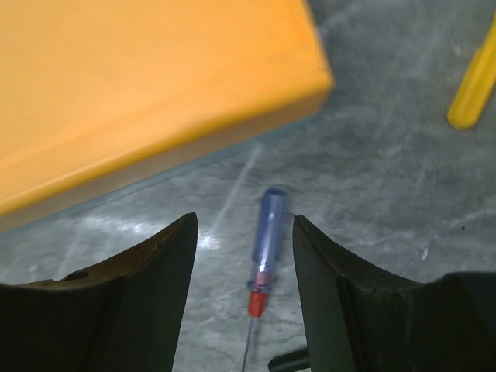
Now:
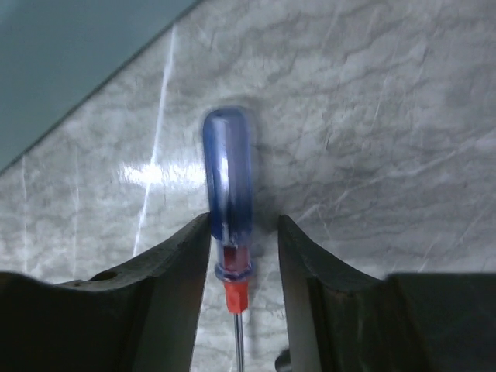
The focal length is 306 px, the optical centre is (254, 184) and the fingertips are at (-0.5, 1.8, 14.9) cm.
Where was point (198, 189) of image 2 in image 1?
[247, 232]
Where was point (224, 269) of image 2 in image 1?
[257, 283]
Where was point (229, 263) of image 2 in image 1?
[258, 280]
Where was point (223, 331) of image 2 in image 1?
[234, 337]
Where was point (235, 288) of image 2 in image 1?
[257, 298]
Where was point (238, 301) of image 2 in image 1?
[259, 307]
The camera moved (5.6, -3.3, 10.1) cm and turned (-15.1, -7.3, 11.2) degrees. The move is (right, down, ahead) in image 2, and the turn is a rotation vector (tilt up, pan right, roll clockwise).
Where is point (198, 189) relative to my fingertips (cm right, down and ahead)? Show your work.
In image 1: (247, 232)
Lens distortion: small
With the camera's turn undone = (247, 232) rotated by (15.1, 7.3, -11.2) degrees = (288, 148)
Parallax in x = 288 - 198 = 90 px
Pixels from centre = 288 - 254 = 34 px
Depth = (focal length · move right - pixels from centre · move ahead) / parallax = (306 · 5.6 - 34 · 10.1) / 90 = (1713.6 - 343.4) / 90 = 1370.2 / 90 = 15.2 cm
Right of the camera = (x - centre x) · depth / focal length = (198 - 254) · 15.2 / 306 = -2.8 cm
Down from the camera = (y - centre y) · depth / focal length = (189 - 184) · 15.2 / 306 = 0.2 cm
Offset = (right, down, depth) - fingertips = (-2.8, 0.2, 15.2) - (-0.5, 1.8, 14.9) = (-2.3, -1.6, 0.3) cm
Is that point where the fingertips would close? maybe
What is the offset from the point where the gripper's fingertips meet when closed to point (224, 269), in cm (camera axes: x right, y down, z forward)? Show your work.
In image 1: (257, 283)
Lens distortion: small
With the camera's turn undone = (257, 283) rotated by (15.1, 7.3, -11.2) degrees = (306, 194)
Parallax in x = 306 - 224 = 82 px
Pixels from centre = 306 - 254 = 52 px
Depth = (focal length · move right - pixels from centre · move ahead) / parallax = (306 · 5.6 - 52 · 10.1) / 82 = (1713.6 - 525.2) / 82 = 1188.4 / 82 = 14.5 cm
Right of the camera = (x - centre x) · depth / focal length = (224 - 254) · 14.5 / 306 = -1.4 cm
Down from the camera = (y - centre y) · depth / focal length = (269 - 184) · 14.5 / 306 = 4.0 cm
Offset = (right, down, depth) - fingertips = (-1.4, 4.0, 14.5) - (-0.5, 1.8, 14.9) = (-0.9, 2.2, -0.4) cm
Is that point where the fingertips would close? yes
